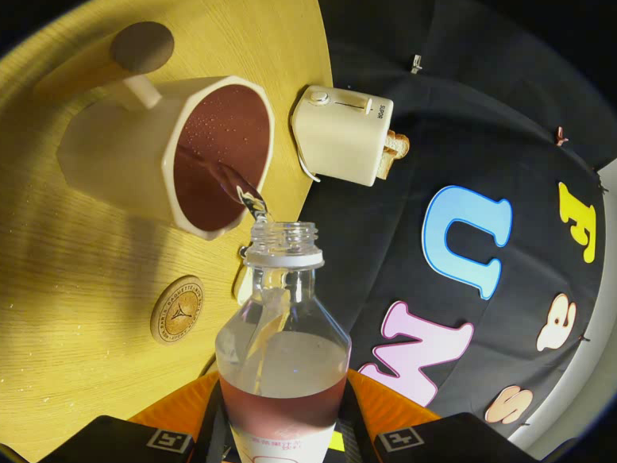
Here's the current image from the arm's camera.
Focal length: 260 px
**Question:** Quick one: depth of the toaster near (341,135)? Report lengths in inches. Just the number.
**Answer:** 14

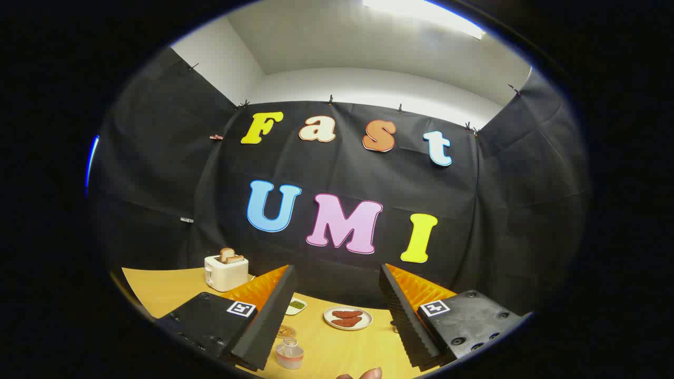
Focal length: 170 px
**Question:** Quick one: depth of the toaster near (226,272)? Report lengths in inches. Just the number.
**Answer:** 21

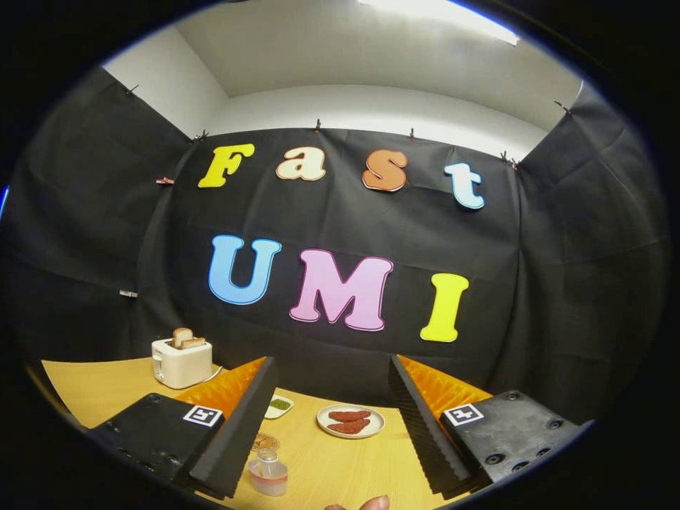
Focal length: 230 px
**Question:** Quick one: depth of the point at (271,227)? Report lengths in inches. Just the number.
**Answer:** 36

